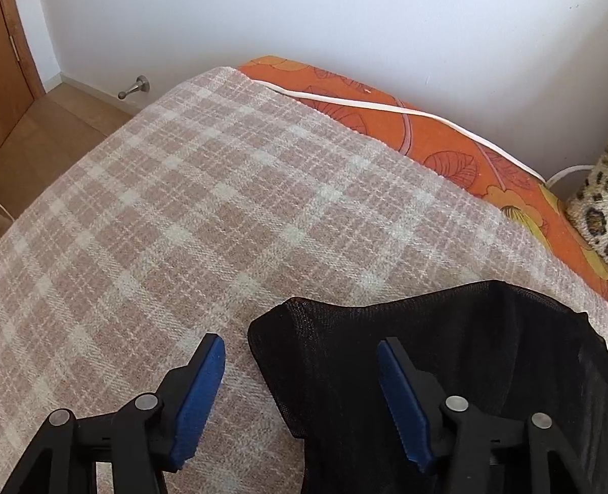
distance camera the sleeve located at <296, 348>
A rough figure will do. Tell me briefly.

Estimated at 5 inches.

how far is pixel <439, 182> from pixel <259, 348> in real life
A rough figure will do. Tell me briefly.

Just about 6 inches.

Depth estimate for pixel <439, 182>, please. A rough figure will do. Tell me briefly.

About 8 inches.

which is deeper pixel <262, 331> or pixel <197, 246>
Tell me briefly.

Pixel <197, 246> is more distant.

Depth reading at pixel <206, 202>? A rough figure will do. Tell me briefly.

The depth is 7 inches.

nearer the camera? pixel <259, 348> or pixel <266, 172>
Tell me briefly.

Pixel <259, 348>.

